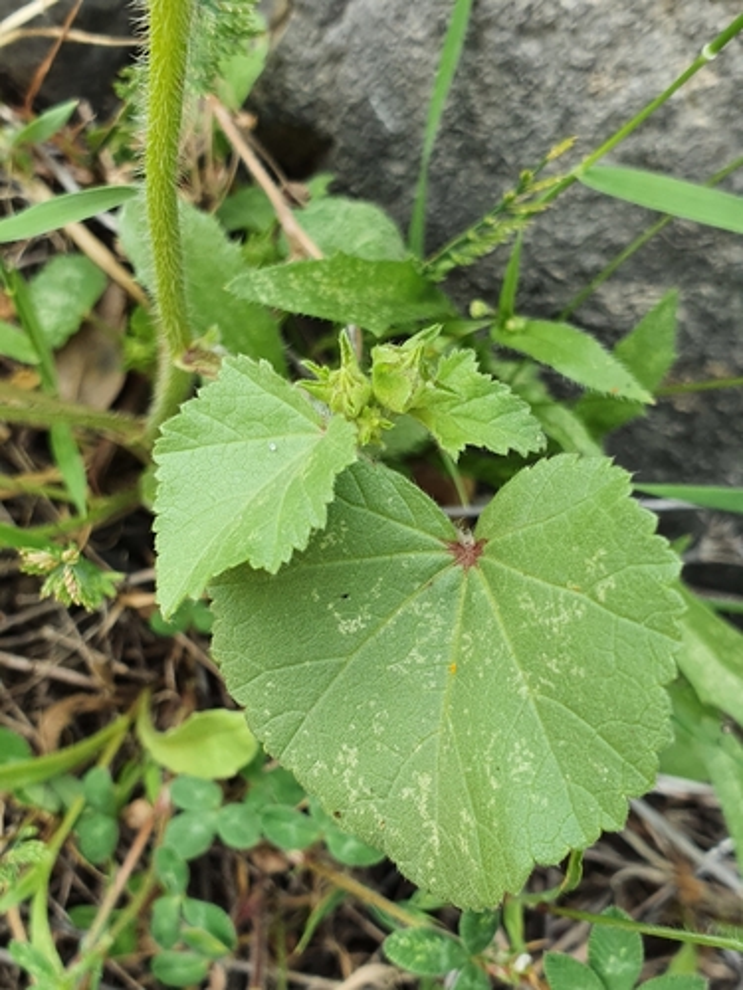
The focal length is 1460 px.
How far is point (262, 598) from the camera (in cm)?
24.7
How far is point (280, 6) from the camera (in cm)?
32.2
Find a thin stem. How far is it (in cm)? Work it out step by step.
Location: (266, 185)
Endpoints: (209, 98), (316, 258)
Apparent span = sqrt((316 - 209)**2 + (258 - 98)**2) = 192 px
True span ~ 4.0 cm
Depth = focal length * true span / apparent span = 1460 * 4.0 / 192 = 30.4 cm
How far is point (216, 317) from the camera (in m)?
0.295
